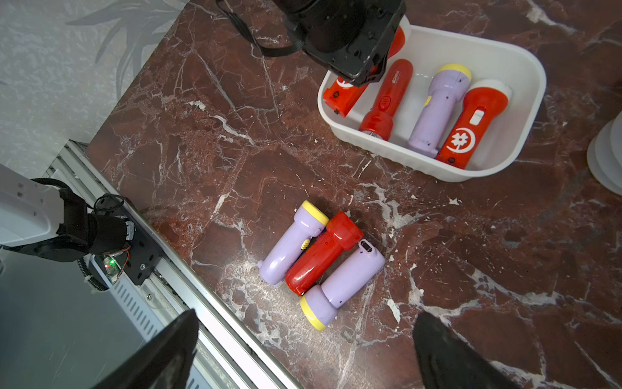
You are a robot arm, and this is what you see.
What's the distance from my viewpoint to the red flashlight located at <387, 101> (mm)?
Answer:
307 millimeters.
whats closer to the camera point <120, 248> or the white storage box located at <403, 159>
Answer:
The white storage box located at <403, 159>.
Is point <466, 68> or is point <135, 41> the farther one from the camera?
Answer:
Point <135, 41>.
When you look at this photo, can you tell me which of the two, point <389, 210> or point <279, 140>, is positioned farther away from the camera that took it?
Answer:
Point <279, 140>.
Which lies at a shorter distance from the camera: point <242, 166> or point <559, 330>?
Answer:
Point <559, 330>.
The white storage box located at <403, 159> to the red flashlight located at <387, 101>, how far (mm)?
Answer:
80 millimeters.
